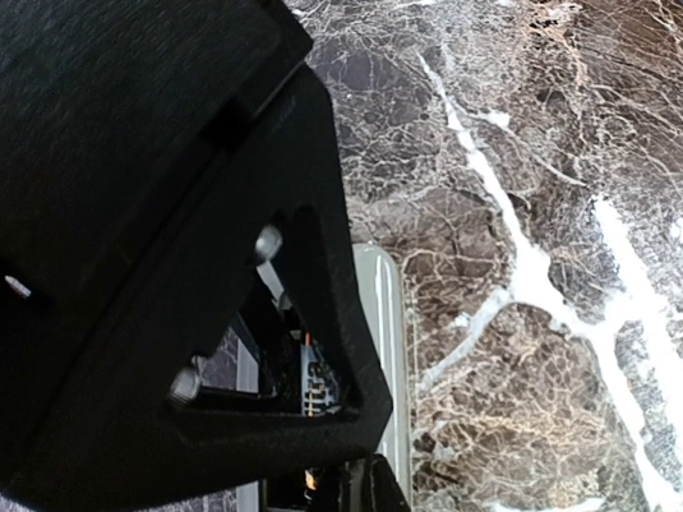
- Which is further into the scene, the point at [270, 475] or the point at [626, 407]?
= point at [626, 407]
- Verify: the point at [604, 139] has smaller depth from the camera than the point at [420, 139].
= yes
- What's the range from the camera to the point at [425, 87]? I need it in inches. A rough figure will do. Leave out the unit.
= 6
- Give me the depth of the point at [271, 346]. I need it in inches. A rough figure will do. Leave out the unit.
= 4
